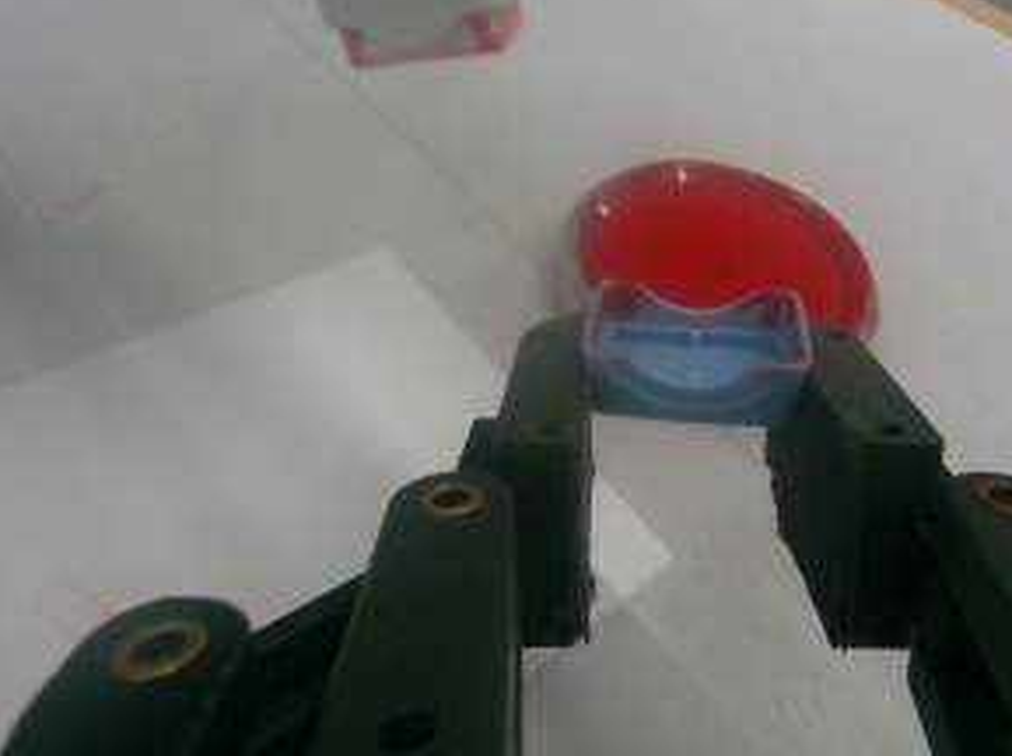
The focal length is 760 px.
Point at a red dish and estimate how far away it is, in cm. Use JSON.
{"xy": [695, 229], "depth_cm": 19.7}
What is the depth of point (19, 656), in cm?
11.5
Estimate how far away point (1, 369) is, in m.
0.148
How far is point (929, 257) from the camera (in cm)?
23.0
